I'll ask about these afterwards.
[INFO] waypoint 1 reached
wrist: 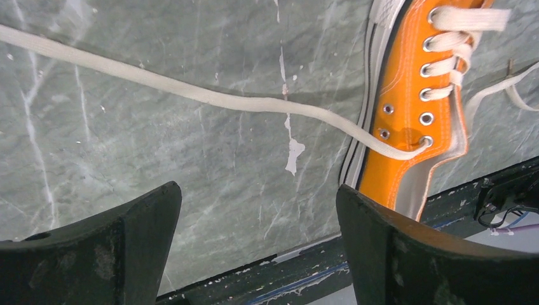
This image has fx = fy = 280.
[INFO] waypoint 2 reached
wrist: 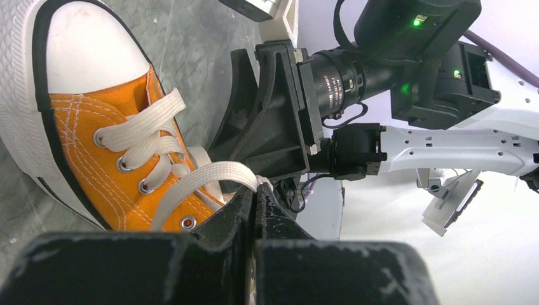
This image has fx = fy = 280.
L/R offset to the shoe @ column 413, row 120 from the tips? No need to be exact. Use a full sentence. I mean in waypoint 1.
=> I need to move sideways to line up with the shoe @ column 413, row 120, and the move is 112 mm right.
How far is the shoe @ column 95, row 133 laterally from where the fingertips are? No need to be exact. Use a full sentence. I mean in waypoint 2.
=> The side-to-side move that centers the gripper on the shoe @ column 95, row 133 is 73 mm left.
